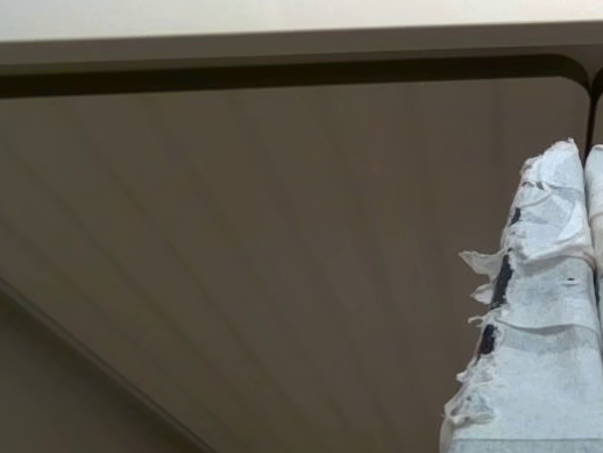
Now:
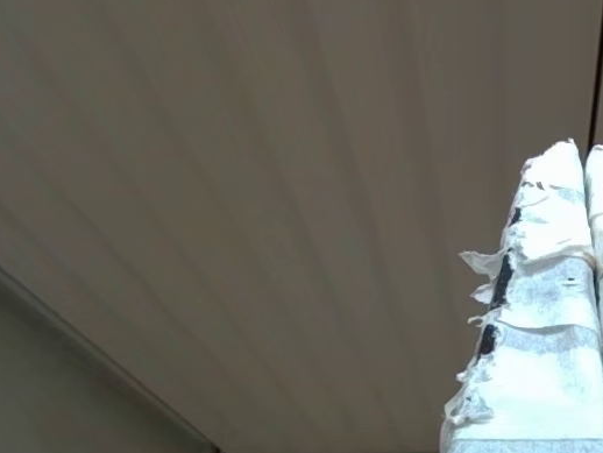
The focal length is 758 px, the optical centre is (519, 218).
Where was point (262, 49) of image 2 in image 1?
[322, 209]
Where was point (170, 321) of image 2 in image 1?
[222, 385]
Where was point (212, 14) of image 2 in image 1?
[287, 190]
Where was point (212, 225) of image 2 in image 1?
[267, 318]
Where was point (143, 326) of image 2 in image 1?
[198, 388]
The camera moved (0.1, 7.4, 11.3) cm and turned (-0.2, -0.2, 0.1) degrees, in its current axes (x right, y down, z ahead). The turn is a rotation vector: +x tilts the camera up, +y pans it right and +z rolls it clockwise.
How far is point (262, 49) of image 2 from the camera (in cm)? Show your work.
In image 1: (322, 209)
Lens distortion: small
With the camera's turn undone = (322, 209) rotated by (0.2, 0.2, -0.1) degrees = (325, 207)
Parallax in y = 207 - 49 = 158 px
Pixels from centre = 207 - 218 = -11 px
Depth = (focal length * move down - pixels from centre * move ahead) / parallax = (758 * 7.4 - (-11) * 11.3) / 158 = (5609.2 - (-124.3)) / 158 = 5733.5 / 158 = 36.3 cm
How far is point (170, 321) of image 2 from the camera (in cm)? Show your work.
In image 1: (222, 385)
Lens distortion: small
With the camera's turn undone = (222, 385) rotated by (0.2, 0.2, -0.1) degrees = (226, 383)
Parallax in y = 383 - 321 = 62 px
Pixels from centre = 383 - 218 = 165 px
Depth = (focal length * move down - pixels from centre * move ahead) / parallax = (758 * 7.4 - 165 * 11.3) / 62 = (5609.2 - 1864.5) / 62 = 3744.7 / 62 = 60.4 cm
